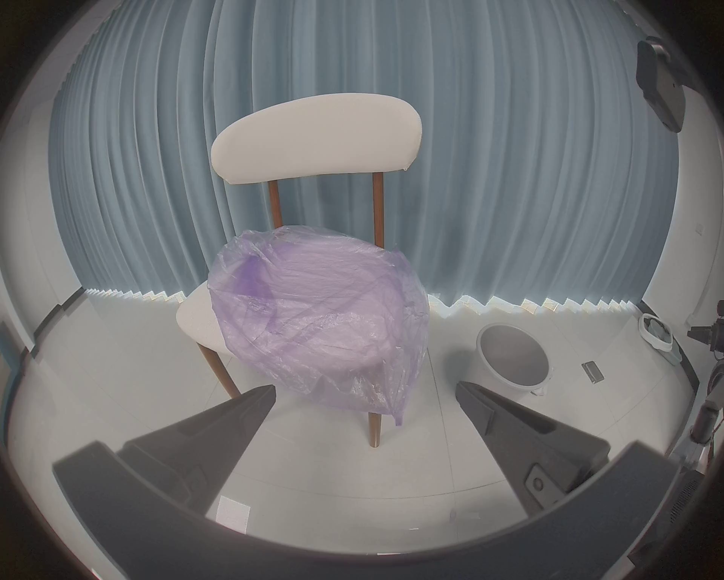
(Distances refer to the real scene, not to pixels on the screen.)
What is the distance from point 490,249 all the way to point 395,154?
2.268 ft

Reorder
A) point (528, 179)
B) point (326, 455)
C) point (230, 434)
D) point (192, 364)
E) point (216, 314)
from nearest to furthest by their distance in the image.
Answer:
point (230, 434) < point (216, 314) < point (326, 455) < point (528, 179) < point (192, 364)

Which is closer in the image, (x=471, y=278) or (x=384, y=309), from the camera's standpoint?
(x=384, y=309)

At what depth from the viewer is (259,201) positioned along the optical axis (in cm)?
67.1

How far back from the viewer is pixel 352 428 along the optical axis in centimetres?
50.3

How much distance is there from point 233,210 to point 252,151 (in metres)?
0.406

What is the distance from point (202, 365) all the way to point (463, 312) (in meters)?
1.219

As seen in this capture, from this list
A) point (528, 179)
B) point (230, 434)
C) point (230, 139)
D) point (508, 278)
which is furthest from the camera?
point (508, 278)

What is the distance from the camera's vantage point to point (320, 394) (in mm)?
178

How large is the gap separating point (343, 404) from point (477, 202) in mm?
768

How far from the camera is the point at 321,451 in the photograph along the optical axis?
1.458ft

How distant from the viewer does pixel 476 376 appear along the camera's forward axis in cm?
45.4

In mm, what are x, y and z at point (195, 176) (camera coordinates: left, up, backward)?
(704, 486, -592)

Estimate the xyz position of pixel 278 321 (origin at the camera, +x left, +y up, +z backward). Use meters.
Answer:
(0.102, -0.038, -0.228)

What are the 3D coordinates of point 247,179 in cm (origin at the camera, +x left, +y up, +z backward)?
(28.5, 27.8, -40.5)

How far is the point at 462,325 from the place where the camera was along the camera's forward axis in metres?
0.843

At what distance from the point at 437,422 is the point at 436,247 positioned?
0.677 meters

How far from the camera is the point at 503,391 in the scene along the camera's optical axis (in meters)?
0.380

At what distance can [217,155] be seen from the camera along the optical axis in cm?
33.5

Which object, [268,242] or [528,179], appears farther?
[528,179]

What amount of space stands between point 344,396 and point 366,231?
25.41 inches

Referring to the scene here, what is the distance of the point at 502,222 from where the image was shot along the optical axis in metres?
0.700
